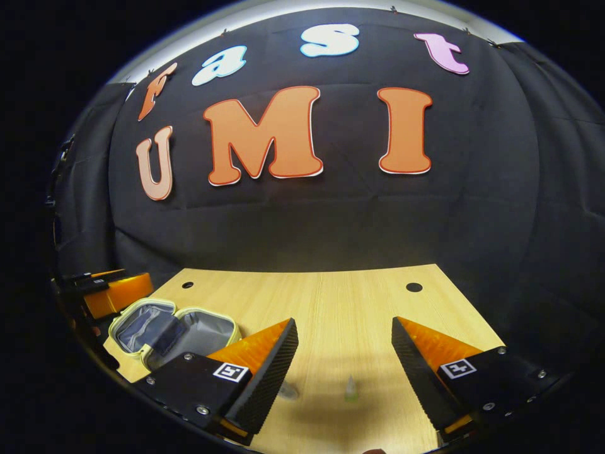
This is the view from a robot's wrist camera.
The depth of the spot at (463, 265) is 23.2 inches.
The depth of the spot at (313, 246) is 26.0 inches.
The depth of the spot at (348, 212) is 23.2 inches.
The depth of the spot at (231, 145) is 21.2 inches.
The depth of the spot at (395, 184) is 20.8 inches.
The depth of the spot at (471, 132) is 15.7 inches.
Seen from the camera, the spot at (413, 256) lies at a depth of 24.6 inches.
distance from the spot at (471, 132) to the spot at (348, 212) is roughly 20.5 inches
